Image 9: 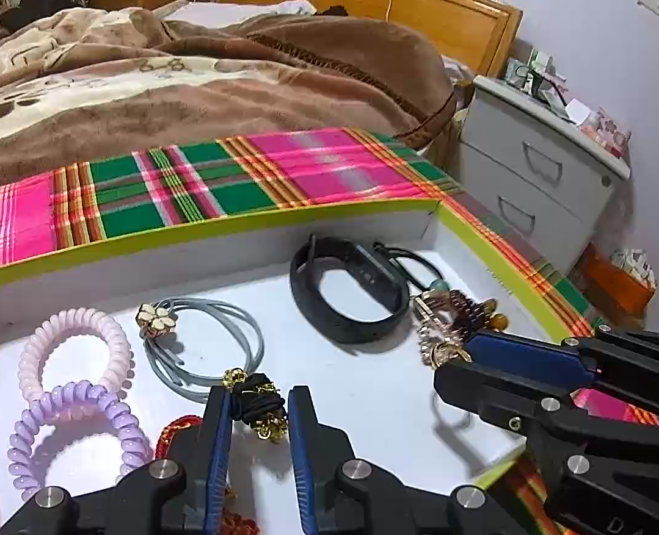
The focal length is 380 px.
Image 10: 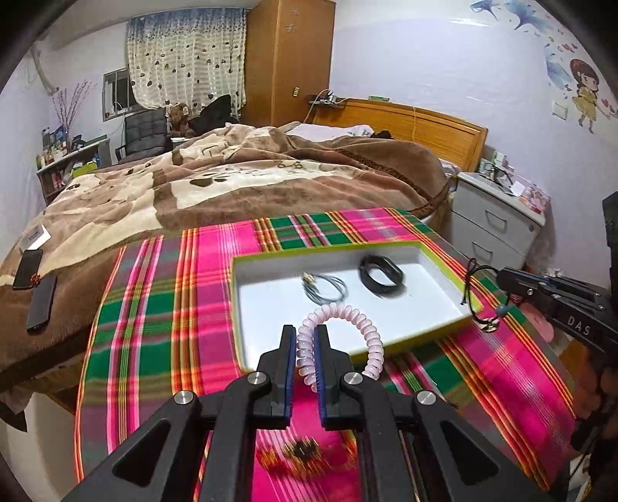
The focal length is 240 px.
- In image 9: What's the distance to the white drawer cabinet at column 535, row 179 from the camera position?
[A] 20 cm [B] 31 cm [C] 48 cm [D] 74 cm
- [D] 74 cm
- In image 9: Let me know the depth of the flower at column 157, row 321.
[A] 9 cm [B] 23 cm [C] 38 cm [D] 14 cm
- [D] 14 cm
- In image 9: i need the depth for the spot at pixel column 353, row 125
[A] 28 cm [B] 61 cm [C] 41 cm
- [B] 61 cm
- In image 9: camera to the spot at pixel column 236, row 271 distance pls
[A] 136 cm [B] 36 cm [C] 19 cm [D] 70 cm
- [C] 19 cm
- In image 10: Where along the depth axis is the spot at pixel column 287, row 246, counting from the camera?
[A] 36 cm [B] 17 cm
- [A] 36 cm
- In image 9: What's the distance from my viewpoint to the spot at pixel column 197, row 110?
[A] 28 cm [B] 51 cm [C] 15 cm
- [B] 51 cm
